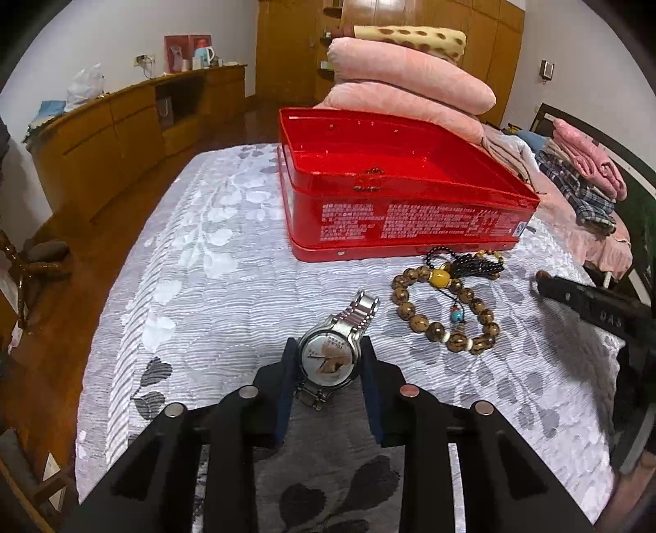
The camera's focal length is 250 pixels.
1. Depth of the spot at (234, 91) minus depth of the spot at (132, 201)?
0.835 m
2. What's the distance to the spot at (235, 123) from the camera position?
2.021 m
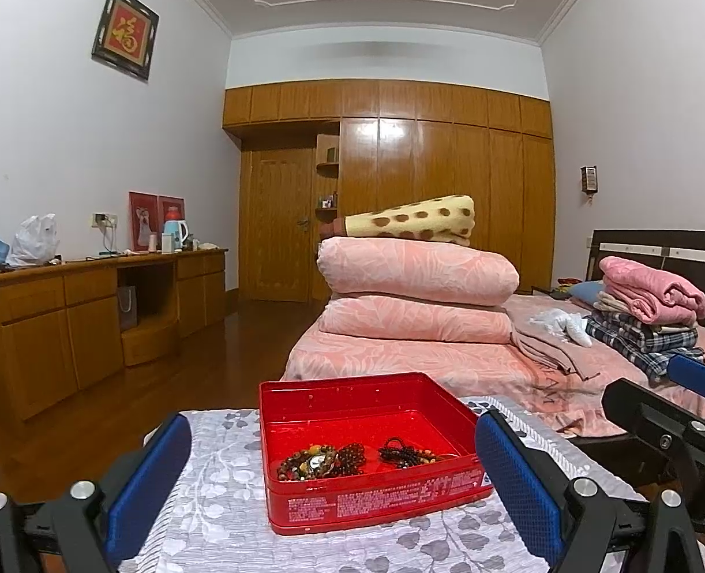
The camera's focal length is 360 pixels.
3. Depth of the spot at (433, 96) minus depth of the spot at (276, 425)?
2.810 m
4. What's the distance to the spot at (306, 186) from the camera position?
3.926 m
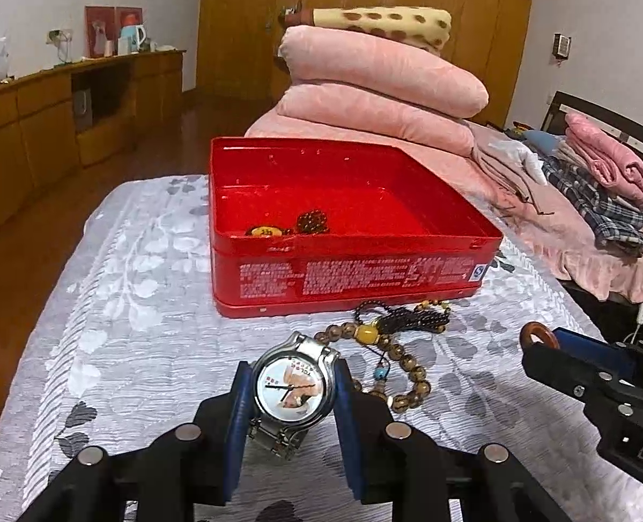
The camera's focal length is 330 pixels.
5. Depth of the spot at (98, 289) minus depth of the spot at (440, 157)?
-0.700 m
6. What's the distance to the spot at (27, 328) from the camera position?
0.660 m
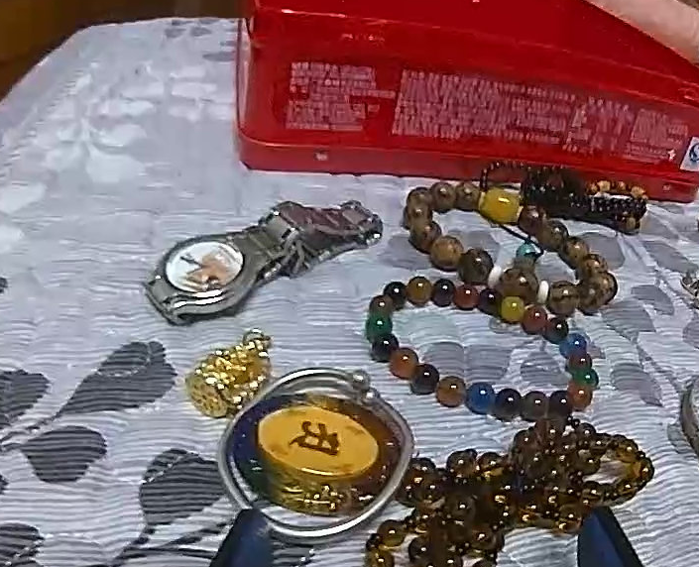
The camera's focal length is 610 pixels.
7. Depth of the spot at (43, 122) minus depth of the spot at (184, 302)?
0.100 m
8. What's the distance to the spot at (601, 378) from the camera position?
0.177 m
